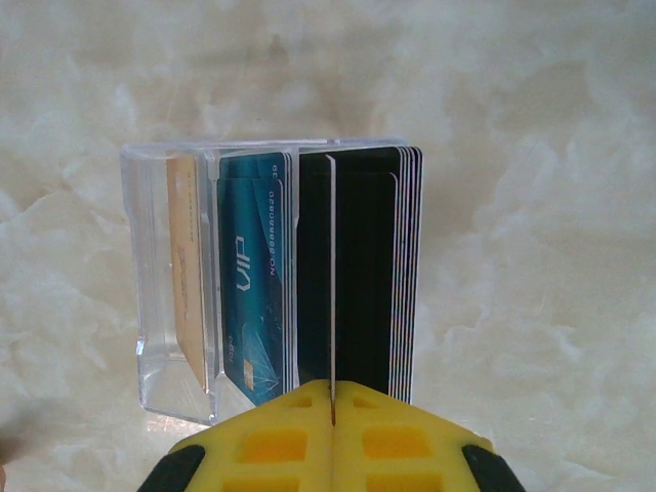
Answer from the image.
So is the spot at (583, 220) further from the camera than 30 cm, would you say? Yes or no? no
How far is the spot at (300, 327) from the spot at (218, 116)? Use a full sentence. Taking depth into account, the spot at (300, 327) and the spot at (218, 116) are 10.6 cm apart.
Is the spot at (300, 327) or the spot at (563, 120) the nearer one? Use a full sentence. In the comparison between the spot at (300, 327) and the spot at (563, 120), the closer to the camera is the spot at (300, 327).
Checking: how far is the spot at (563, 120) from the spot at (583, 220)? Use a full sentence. A string stretched from the spot at (563, 120) to the spot at (583, 220) would measure 4.2 cm.
